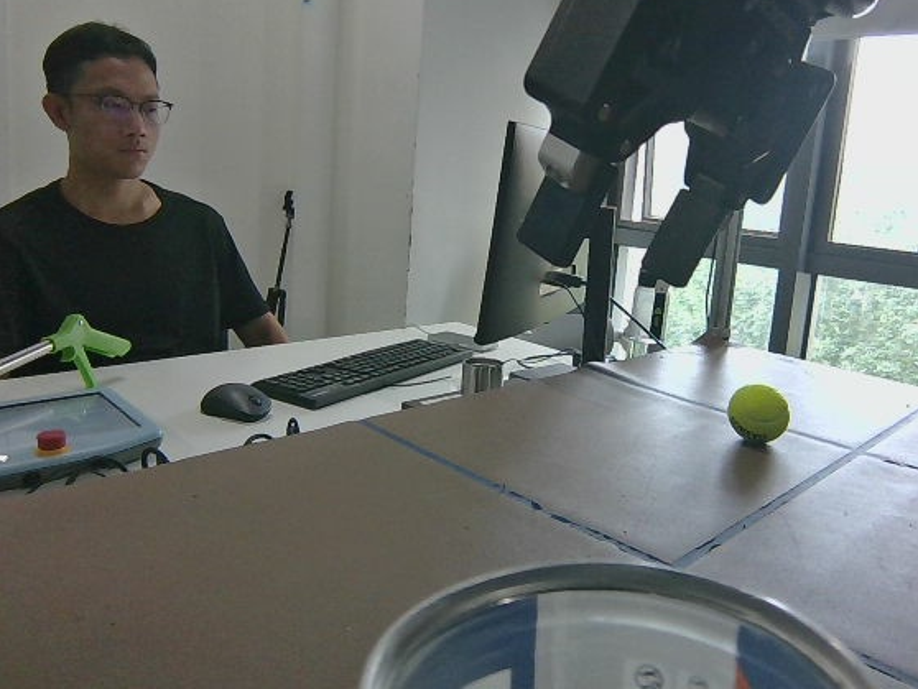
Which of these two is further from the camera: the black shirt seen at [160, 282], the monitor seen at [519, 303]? the black shirt
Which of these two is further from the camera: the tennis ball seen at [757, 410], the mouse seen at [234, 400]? the mouse
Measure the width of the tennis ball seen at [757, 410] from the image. approximately 6.5 cm
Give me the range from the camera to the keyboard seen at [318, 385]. approximately 122.6 cm
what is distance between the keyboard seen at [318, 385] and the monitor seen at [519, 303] approximately 35.2 cm
